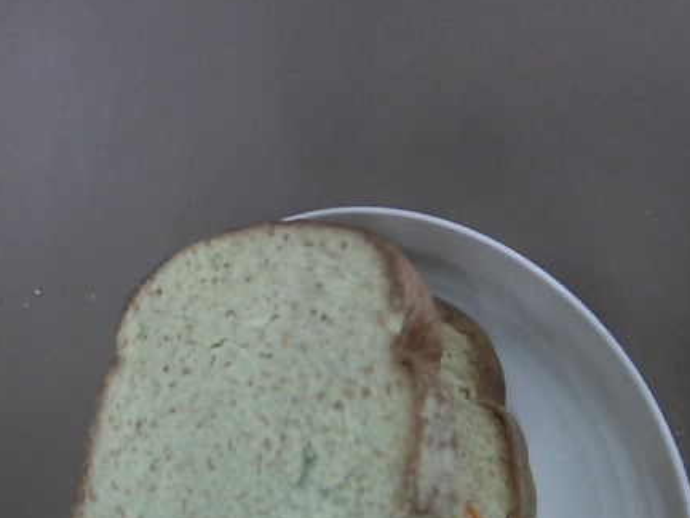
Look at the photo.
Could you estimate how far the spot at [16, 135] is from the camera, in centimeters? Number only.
36.9
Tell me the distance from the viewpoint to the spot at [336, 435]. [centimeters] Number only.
14.3
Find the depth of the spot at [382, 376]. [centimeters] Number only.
14.3
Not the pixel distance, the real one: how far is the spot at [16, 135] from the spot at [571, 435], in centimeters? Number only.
30.0
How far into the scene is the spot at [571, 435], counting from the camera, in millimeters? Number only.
222
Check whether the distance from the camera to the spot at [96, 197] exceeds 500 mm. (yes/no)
No
